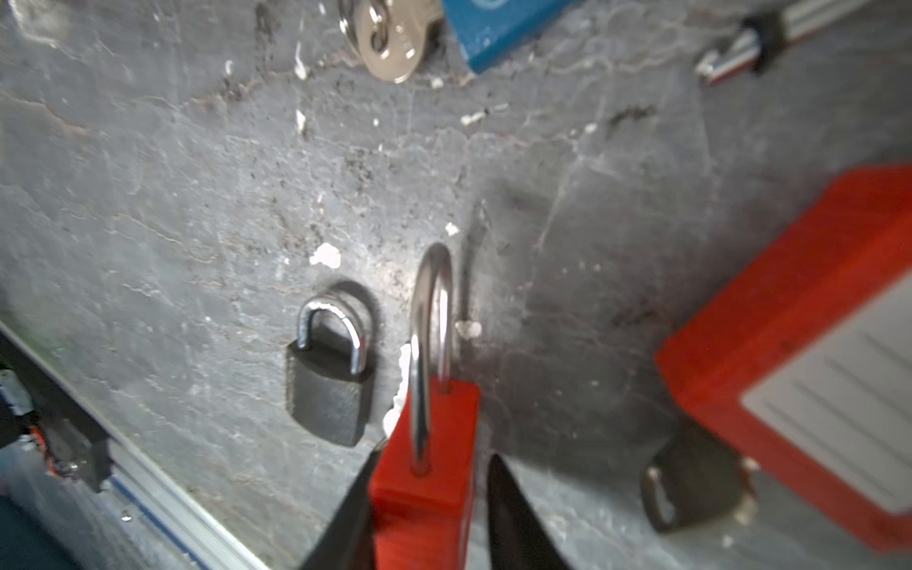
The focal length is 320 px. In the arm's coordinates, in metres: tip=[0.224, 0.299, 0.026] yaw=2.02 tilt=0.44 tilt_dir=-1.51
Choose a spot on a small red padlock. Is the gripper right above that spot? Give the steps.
Small red padlock: pixel (424, 494)
Where the gripper would land: (432, 468)
Error right in the picture: about 0.008 m (as if seen from straight overhead; perspective puts the point's pixel left of the landing spot)
Error up in the picture: about 0.018 m (as if seen from straight overhead; perspective puts the point's pixel below the landing spot)
Picture right, in the arm's axes = (cos(yaw), sin(yaw)) = (cos(2.02), sin(2.02)) = (-0.434, 0.901)
Picture up, in the arm's axes = (-sin(yaw), cos(yaw)) = (-0.901, -0.434)
Move = error right * picture right + error up * picture up = 0.008 * (-0.434, 0.901) + 0.018 * (-0.901, -0.434) = (-0.020, -0.001) m
Target = tip + move = (0.224, 0.299) + (-0.020, -0.001) = (0.204, 0.298) m
Distance to move = sqrt((-0.020)^2 + (-0.001)^2) = 0.02002 m
Lined up (within 0.02 m)? 0.02002 >= 0.02, so no
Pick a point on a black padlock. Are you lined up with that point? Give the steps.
Black padlock: pixel (328, 385)
Where the gripper would land: (432, 468)
Error right in the picture: about -0.038 m
Error up in the picture: about 0.015 m
Picture right, in the arm's axes = (cos(yaw), sin(yaw)) = (cos(2.02), sin(2.02)) = (-0.434, 0.901)
Picture up, in the arm's axes = (-sin(yaw), cos(yaw)) = (-0.901, -0.434)
Move = error right * picture right + error up * picture up = -0.038 * (-0.434, 0.901) + 0.015 * (-0.901, -0.434) = (0.003, -0.041) m
Target = tip + move = (0.224, 0.299) + (0.003, -0.041) = (0.227, 0.258) m
Distance to move = sqrt(0.003^2 + (-0.041)^2) = 0.041 m
Lined up (within 0.02 m)? 0.041 >= 0.02, so no
